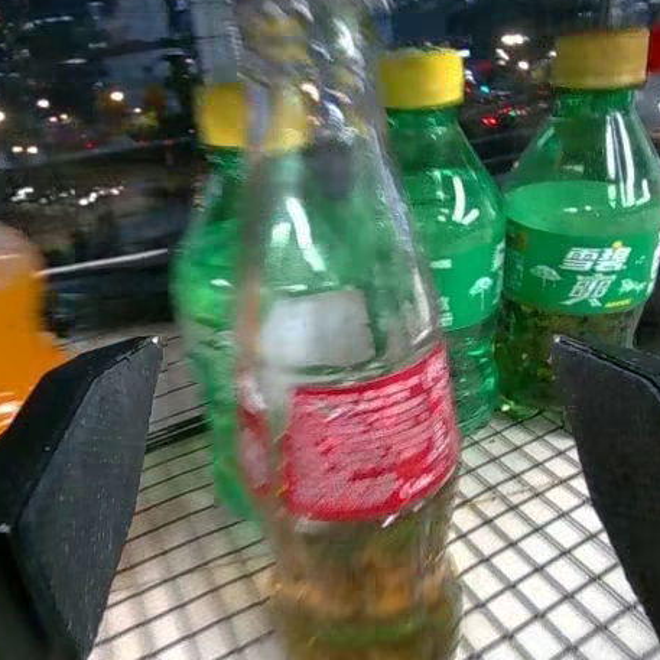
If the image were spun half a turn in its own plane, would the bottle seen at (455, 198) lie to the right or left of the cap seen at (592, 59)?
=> right
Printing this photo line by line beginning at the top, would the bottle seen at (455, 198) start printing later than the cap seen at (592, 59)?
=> yes
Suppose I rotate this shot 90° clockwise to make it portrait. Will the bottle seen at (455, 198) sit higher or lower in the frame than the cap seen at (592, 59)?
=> higher
